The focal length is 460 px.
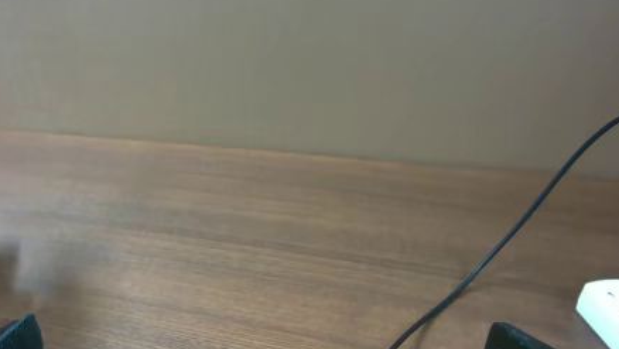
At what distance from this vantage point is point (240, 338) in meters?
0.333

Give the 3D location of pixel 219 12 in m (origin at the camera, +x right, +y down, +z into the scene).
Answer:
(-0.115, -0.208, 0.576)

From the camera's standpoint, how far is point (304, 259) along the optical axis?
0.422 m

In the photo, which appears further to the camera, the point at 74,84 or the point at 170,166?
the point at 74,84

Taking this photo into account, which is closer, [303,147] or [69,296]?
[69,296]

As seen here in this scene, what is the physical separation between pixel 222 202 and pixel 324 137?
0.184 meters

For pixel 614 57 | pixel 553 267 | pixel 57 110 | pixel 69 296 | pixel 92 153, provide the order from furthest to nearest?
1. pixel 57 110
2. pixel 92 153
3. pixel 614 57
4. pixel 553 267
5. pixel 69 296

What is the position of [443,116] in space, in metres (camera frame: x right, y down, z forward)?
(0.164, -0.072, 0.591)

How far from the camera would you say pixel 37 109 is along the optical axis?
689 mm

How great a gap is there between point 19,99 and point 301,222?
0.527m

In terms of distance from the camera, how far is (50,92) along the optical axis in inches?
26.43

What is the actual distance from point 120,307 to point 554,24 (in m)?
0.527

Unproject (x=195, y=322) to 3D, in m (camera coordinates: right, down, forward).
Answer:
(-0.088, 0.114, 0.345)

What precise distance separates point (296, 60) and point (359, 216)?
0.225 meters

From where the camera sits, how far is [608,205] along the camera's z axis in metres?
0.525

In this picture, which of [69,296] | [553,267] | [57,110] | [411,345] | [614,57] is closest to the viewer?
[411,345]

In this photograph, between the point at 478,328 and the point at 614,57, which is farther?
the point at 614,57

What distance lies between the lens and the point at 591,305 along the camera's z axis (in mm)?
355

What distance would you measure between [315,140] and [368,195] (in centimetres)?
13.5

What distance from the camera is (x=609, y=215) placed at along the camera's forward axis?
0.506 metres

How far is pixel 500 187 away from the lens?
55.8 cm

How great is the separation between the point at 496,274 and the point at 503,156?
235 millimetres

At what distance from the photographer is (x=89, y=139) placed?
2.220ft
